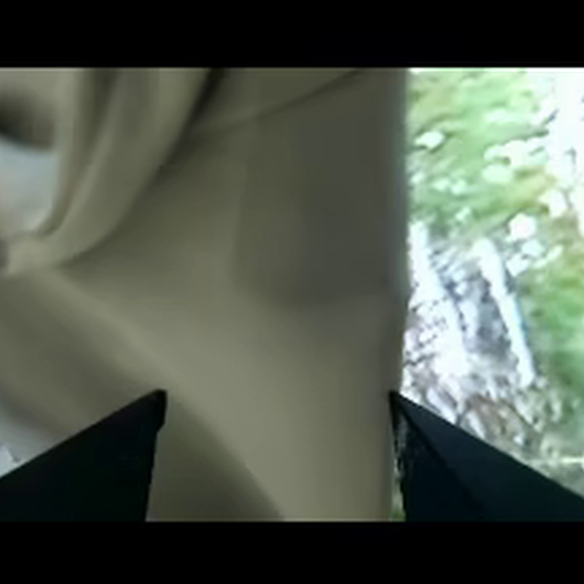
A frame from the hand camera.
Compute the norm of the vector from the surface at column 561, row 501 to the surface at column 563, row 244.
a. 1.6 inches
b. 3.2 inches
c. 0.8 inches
b. 3.2 inches
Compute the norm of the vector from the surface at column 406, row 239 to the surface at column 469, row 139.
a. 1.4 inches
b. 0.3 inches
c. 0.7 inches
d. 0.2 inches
a. 1.4 inches
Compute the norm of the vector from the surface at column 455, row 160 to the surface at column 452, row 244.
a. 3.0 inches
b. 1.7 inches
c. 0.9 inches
c. 0.9 inches
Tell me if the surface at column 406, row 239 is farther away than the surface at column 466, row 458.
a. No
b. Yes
b. Yes
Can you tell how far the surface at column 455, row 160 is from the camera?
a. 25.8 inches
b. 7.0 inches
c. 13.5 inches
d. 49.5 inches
b. 7.0 inches
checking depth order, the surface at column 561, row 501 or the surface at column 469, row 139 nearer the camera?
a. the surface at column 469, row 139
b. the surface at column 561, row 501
b. the surface at column 561, row 501
